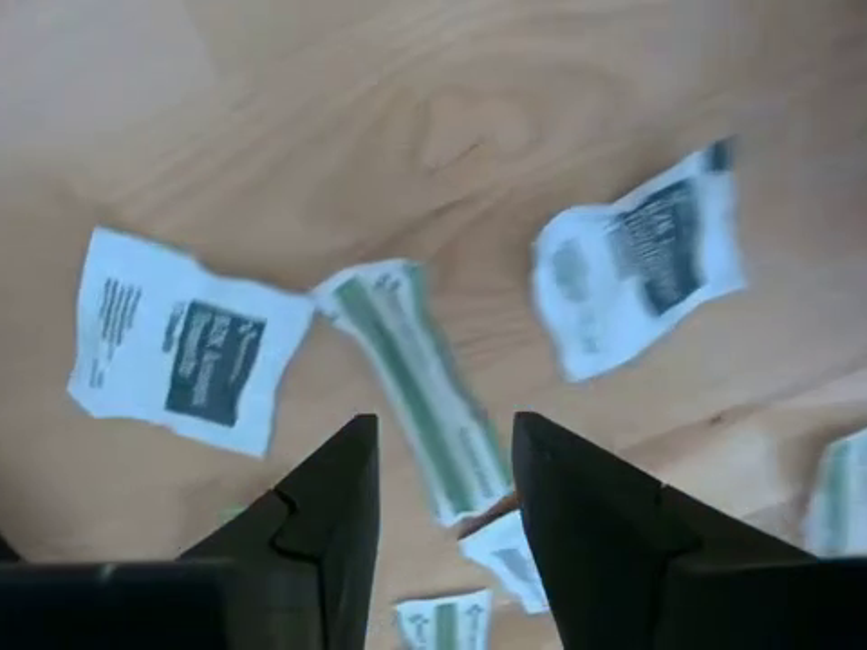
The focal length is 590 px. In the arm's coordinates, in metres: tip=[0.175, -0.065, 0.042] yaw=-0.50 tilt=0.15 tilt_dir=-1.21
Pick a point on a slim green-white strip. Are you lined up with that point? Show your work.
Slim green-white strip: at (410, 369)
Spot straight below the gripper: (404, 321)
Error right in the image ≈ 0.002 m
Error up in the image ≈ -0.015 m
Image right, in the arm's axes = (cos(yaw), sin(yaw)) = (cos(-0.50), sin(-0.50)) = (0.878, -0.479)
Image up, in the arm's axes = (-sin(yaw), cos(yaw)) = (0.479, 0.878)
Move = error right × image right + error up × image up = 0.002 × (0.878, -0.479) + (-0.015) × (0.479, 0.878) = (-0.005, -0.014) m
Goal = tip + move = (0.175, -0.065) + (-0.005, -0.014) = (0.170, -0.079) m
Distance to move = √((-0.005)² + (-0.014)²) = 0.015 m
Lined up (within 0.02 m)? 0.015 < 0.02, so yes
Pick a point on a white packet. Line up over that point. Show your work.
White packet: at (183, 343)
Spot straight below the gripper: (404, 321)
Error right in the image ≈ -0.057 m
Error up in the image ≈ -0.003 m
Image right, in the arm's axes = (cos(yaw), sin(yaw)) = (cos(-0.50), sin(-0.50)) = (0.878, -0.479)
Image up, in the arm's axes = (-sin(yaw), cos(yaw)) = (0.479, 0.878)
Move = error right × image right + error up × image up = -0.057 × (0.878, -0.479) + (-0.003) × (0.479, 0.878) = (-0.051, 0.025) m
Goal = tip + move = (0.175, -0.065) + (-0.051, 0.025) = (0.124, -0.040) m
Distance to move = √((-0.051)² + 0.025²) = 0.057 m
Lined up already (within 0.02 m)? 0.057 ≥ 0.02, so no
